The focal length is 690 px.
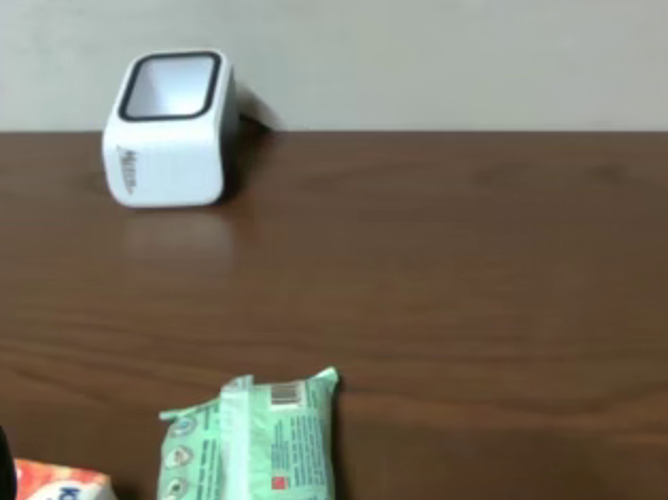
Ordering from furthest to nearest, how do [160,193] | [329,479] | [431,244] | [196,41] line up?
[196,41] → [160,193] → [431,244] → [329,479]

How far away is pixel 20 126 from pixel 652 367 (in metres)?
0.59

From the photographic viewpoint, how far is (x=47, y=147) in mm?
640

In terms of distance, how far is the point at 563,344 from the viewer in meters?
0.36

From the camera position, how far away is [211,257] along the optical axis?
0.46 metres

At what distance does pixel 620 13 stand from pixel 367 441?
15.75 inches

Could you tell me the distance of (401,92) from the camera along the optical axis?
58.4 cm

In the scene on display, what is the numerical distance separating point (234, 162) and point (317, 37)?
125mm

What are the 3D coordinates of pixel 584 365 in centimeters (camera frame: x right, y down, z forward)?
(12.7, 5.8, 34.7)

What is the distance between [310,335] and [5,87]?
1.462 feet

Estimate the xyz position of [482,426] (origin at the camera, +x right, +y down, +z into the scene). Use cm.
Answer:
(6.9, 8.2, 31.9)

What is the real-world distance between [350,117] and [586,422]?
1.195 ft

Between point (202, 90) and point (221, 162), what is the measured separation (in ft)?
0.21

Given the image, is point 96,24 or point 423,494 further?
point 96,24

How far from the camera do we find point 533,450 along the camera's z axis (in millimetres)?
305

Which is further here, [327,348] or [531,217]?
[531,217]

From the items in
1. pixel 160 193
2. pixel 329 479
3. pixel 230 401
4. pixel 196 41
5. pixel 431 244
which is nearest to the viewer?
pixel 329 479

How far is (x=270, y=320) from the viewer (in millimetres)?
397

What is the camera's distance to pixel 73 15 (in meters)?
0.60

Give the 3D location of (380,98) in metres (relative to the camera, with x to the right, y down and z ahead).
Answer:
(0.041, -0.131, 0.590)

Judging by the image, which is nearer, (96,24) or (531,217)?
(531,217)

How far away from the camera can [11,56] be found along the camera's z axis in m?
0.63

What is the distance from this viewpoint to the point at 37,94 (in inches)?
25.44
